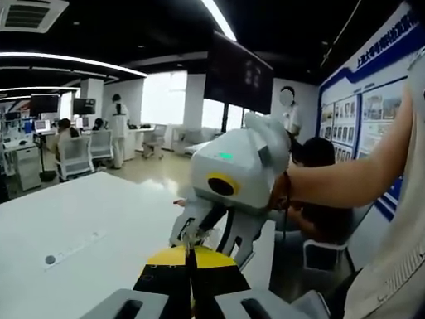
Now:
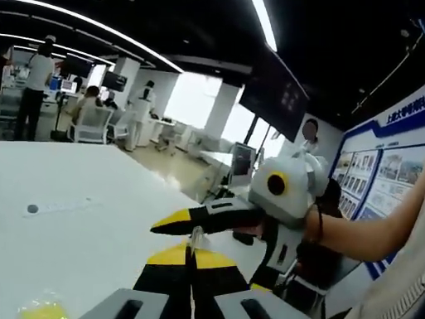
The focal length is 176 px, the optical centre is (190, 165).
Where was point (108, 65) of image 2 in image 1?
[73, 92]
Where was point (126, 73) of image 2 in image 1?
[92, 94]
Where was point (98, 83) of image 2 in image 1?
[69, 112]
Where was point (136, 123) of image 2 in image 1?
[117, 139]
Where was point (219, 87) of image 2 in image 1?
[185, 79]
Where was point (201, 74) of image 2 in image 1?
[165, 72]
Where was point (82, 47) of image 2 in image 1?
[44, 82]
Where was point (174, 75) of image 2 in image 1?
[139, 81]
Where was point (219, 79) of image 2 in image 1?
[184, 72]
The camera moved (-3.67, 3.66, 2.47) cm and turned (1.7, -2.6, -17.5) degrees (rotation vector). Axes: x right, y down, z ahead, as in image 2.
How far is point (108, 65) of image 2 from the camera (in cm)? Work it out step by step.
Match in image 1: (73, 92)
Lens distortion: too large to triangulate
Estimated depth ≈ 575.4 cm
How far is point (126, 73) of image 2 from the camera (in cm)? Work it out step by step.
Match in image 1: (92, 94)
Lens distortion: too large to triangulate
Estimated depth ≈ 579.2 cm
